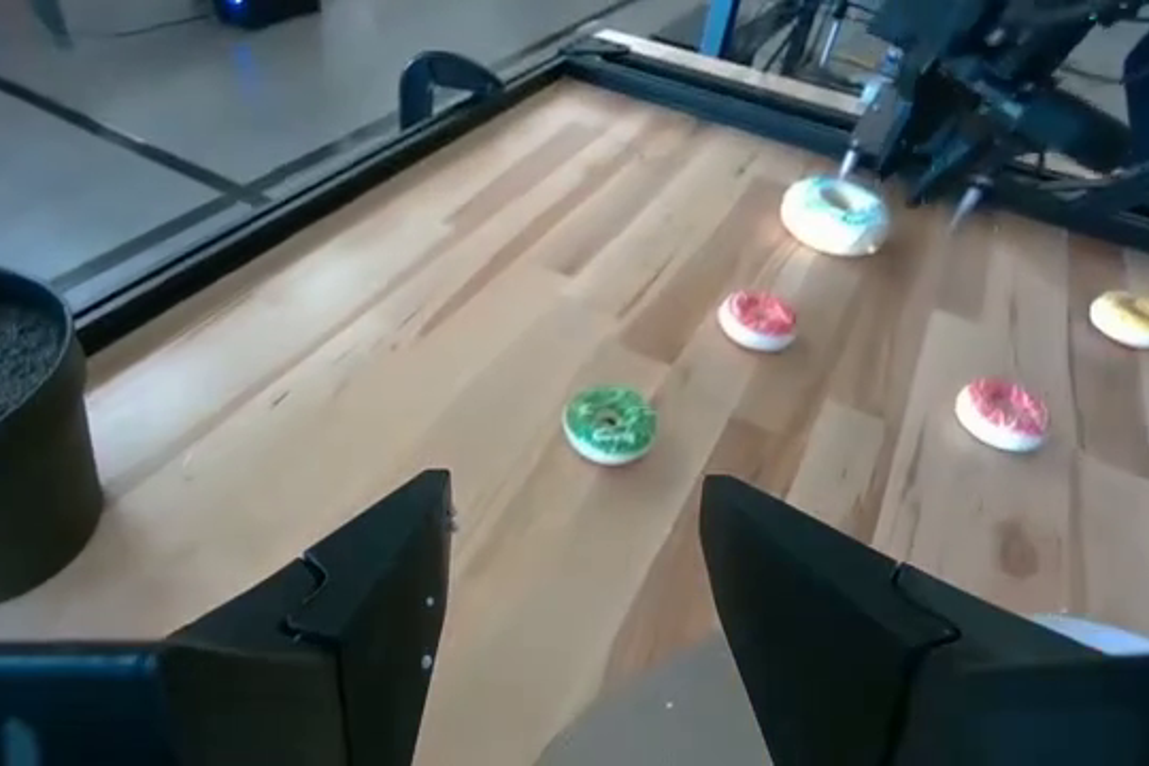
- Any idea which is longer in real life, the cream-white donut @ <833, 213> or the mini green donut @ <611, 415>?
A: the cream-white donut
B: the mini green donut
- A
- If the robot picked up the mini green donut @ <611, 415>, which way would it have to carry it in the image to reach the cream-white donut @ <833, 213>, down or up?
A: up
B: down
- A
- What horizontal direction, left or right, takes the cream-white donut @ <833, 213> to the mini green donut @ <611, 415> in this picture?
A: left
B: right
- A
- Pick farther or closer: relative to the camera, which way must the cream-white donut @ <833, 213> move to reach the mini green donut @ <611, 415>?
A: closer
B: farther
- A
